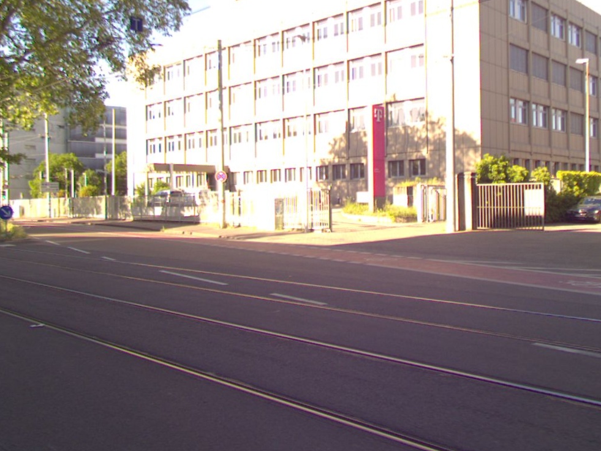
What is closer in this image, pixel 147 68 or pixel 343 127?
pixel 147 68

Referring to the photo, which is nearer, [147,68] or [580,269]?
[580,269]

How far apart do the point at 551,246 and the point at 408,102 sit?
37.1m

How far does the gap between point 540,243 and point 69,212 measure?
182ft

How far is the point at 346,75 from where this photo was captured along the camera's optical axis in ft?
193

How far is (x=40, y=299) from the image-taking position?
33.3ft

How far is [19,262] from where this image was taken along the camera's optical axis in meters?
17.1

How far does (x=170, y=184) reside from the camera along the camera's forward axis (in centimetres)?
6706

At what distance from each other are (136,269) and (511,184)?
18324 millimetres

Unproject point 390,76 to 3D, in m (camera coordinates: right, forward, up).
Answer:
(8.32, 55.11, 13.31)

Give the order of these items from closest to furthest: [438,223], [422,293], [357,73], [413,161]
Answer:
[422,293] < [438,223] < [413,161] < [357,73]

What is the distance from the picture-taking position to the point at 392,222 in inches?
1284

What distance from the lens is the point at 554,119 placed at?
59.3 meters

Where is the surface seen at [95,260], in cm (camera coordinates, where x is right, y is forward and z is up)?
(-555, 1718, -92)

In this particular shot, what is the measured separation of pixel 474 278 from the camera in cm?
1152

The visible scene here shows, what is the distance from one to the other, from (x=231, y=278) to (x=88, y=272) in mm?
3794

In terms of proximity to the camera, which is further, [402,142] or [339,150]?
[339,150]

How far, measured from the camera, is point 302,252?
1892cm

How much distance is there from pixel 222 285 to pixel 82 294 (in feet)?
7.68

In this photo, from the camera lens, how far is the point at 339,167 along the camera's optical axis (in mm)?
60178

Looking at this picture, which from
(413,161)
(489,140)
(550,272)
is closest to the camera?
(550,272)

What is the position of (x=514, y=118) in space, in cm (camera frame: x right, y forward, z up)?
(1929, 5337, 934)

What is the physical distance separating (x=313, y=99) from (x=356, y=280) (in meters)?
52.5
